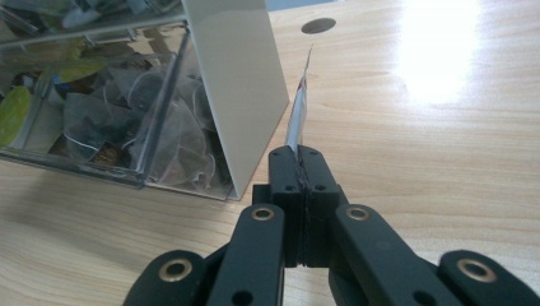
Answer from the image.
Distance of the point at (206, 79) relative to the point at (494, 144)?
[A] 43.1 centimeters
[B] 9.3 centimeters
[C] 92.7 centimeters
[D] 20.0 centimeters
-> [D] 20.0 centimeters
Distance from camera to the point at (247, 216): does it exceed 4.1 centimeters?
[A] Yes
[B] No
-> [A] Yes
Along the viewing direction, how far away is the point at (206, 79)?
[A] 8.4 centimeters
[B] 4.2 centimeters
[C] 16.7 centimeters
-> [C] 16.7 centimeters
In three-dimensional space, how far apart are the point at (206, 193) and the point at (399, 225)?
[A] 8.7 centimeters
[B] 12.8 centimeters
-> [B] 12.8 centimeters
